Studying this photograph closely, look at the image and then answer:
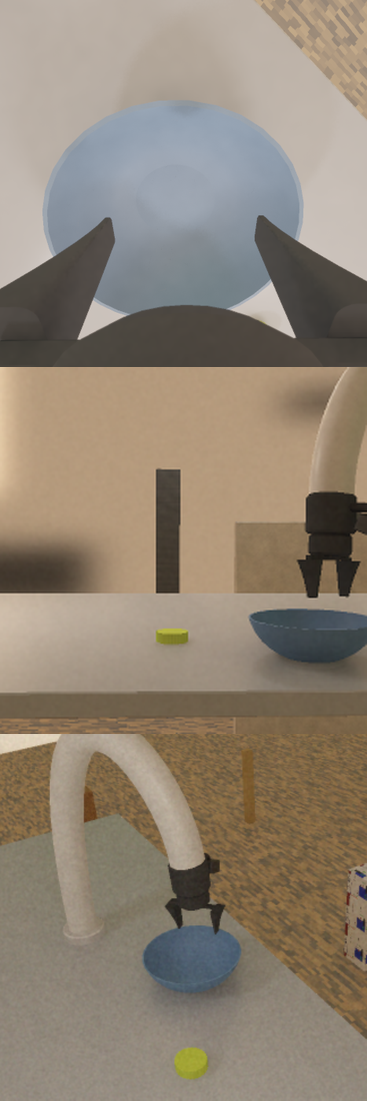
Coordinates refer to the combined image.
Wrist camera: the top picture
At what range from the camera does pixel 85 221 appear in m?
0.167

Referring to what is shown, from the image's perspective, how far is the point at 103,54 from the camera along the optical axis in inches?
5.71

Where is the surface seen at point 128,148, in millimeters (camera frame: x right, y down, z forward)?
(-44, -28, 155)

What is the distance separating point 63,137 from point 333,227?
0.939ft

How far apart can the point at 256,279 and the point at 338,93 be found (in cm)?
17.4

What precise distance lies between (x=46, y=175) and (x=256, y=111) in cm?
19.6

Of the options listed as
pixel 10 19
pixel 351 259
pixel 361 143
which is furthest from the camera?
pixel 351 259

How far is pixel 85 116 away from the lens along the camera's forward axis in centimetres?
16.2

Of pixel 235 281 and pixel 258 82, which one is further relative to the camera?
pixel 235 281

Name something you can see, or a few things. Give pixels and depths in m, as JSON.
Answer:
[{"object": "bowl", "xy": [174, 203], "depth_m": 0.194}]

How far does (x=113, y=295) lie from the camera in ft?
0.576

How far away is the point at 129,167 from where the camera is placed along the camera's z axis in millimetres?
172

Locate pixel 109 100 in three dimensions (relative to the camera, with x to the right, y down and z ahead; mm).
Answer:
(-60, -68, 158)

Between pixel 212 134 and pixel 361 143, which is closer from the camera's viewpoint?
pixel 212 134

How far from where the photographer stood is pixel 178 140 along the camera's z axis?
16.1 centimetres

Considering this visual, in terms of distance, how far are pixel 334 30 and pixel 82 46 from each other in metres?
1.017

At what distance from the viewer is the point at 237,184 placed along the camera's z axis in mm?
180

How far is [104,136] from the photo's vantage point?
128mm
